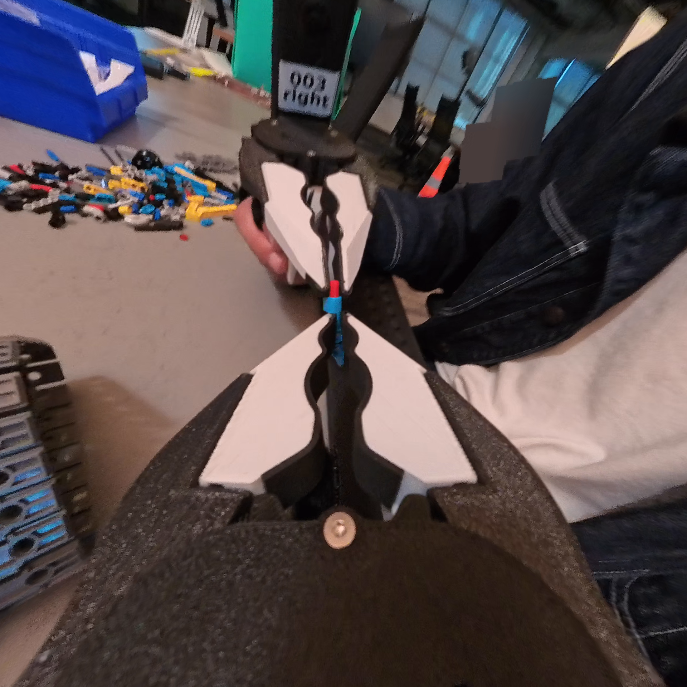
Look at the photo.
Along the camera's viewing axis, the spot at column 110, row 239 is 267 mm out.
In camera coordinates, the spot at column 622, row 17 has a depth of 3864 mm.
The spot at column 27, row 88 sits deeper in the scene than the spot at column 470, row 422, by 246 mm.
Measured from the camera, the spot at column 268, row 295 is 290 mm away.
